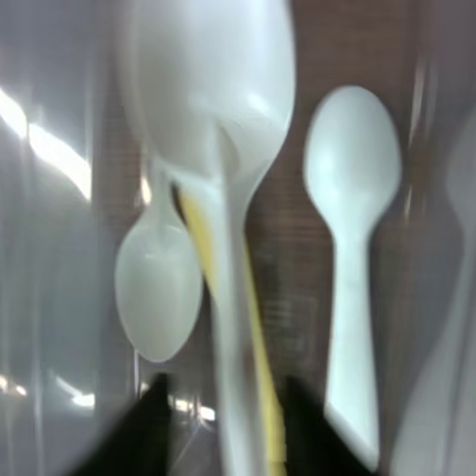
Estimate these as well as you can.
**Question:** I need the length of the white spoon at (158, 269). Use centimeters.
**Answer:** ~8.8 cm

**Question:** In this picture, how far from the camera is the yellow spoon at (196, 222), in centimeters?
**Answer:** ~17.7 cm

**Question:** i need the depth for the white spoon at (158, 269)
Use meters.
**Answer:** ~0.187 m

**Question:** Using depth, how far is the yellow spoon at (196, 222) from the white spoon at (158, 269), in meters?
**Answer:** ~0.028 m

